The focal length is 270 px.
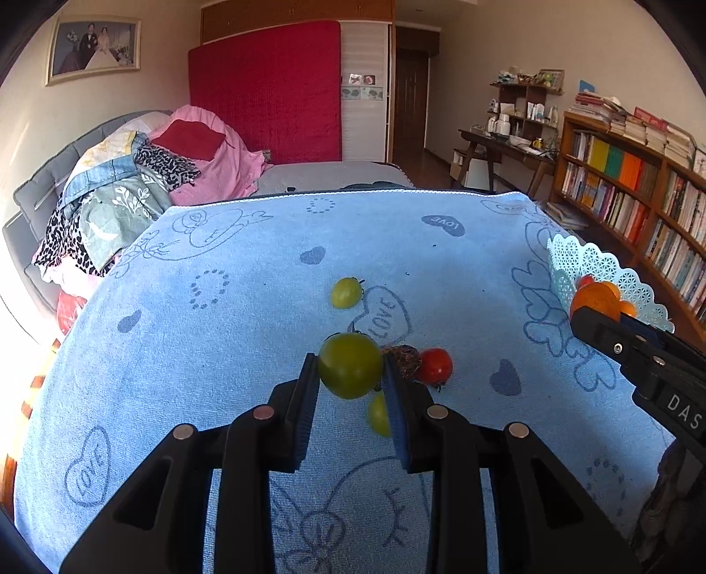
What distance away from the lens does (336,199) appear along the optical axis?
0.478 m

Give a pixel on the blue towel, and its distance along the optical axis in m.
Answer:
[221, 353], 0.209 m

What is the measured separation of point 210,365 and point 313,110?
2.966 meters

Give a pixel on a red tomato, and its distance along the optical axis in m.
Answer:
[436,365], 0.184 m

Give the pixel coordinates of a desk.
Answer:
(499, 146)

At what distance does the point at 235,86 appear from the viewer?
215.5cm

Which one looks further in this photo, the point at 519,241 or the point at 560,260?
the point at 519,241

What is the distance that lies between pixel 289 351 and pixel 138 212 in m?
0.874

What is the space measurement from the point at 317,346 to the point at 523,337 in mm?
196

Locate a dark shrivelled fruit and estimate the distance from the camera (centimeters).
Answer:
(406, 360), 17.5 centimeters

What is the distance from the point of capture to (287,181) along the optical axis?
1651 mm

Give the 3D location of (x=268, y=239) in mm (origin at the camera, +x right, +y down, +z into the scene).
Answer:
(-111, -71, 350)

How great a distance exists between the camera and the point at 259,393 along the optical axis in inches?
7.30

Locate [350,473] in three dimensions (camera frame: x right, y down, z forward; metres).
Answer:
(0.000, 0.115, 0.144)

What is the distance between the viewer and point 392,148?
10.001 ft

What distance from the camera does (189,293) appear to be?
26.5 centimetres

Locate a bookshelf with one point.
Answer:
[627, 199]

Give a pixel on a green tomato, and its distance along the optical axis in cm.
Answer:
[350,364], 10.8 cm

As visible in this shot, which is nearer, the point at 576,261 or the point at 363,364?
the point at 363,364

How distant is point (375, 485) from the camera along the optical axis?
5.42 inches

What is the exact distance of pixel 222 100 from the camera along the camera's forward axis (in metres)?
2.239

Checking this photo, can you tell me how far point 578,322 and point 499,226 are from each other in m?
0.330

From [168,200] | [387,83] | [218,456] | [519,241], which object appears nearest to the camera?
[218,456]
